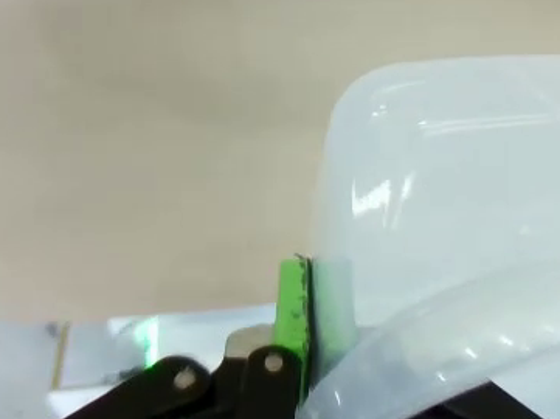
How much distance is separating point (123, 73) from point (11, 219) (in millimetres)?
128

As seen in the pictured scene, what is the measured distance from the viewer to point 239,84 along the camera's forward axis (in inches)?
11.82

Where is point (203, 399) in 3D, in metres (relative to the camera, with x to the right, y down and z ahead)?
(-0.014, 0.036, 0.103)

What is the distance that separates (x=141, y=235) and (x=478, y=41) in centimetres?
23.8

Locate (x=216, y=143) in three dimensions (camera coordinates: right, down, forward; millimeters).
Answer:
(-37, -38, 321)

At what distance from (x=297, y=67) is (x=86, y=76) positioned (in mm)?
115

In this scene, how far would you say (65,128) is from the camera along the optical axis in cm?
30.2

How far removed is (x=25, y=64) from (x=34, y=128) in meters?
0.04

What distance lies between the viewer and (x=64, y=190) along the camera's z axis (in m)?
0.33

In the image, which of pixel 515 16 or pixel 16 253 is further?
pixel 16 253

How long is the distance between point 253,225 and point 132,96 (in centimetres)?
11.5

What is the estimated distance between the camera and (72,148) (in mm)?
310

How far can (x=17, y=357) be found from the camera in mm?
1621

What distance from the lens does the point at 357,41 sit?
0.962ft

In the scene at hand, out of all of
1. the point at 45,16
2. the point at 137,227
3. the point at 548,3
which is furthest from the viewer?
the point at 137,227

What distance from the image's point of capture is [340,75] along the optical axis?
0.30 m

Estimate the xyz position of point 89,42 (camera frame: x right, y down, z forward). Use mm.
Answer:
(-100, -86, 274)

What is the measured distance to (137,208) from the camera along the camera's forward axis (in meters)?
0.34

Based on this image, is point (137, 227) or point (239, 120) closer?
point (239, 120)

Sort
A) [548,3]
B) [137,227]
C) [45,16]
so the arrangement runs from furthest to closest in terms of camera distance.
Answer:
[137,227] > [548,3] > [45,16]

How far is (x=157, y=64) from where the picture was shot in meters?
0.29

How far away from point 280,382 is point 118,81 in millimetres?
229
